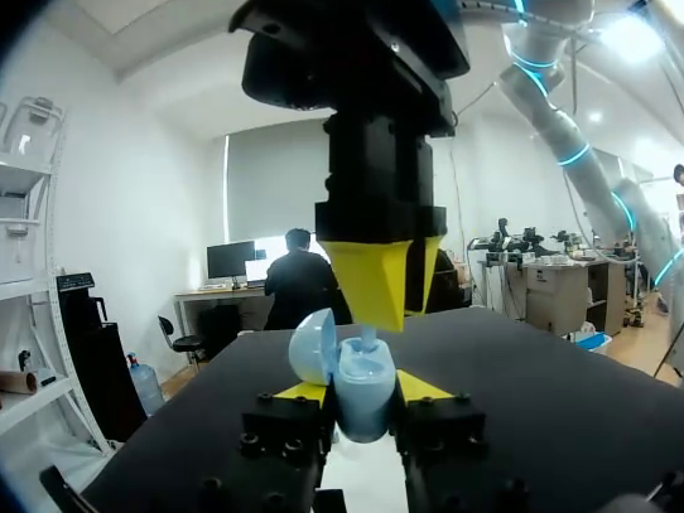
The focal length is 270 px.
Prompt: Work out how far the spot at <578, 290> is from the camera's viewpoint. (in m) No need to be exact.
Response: 1.2 m

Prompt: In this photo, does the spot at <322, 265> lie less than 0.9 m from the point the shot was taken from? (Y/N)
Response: N

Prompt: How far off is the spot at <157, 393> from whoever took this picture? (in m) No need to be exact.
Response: 1.2 m

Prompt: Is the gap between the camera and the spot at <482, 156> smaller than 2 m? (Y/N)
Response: N

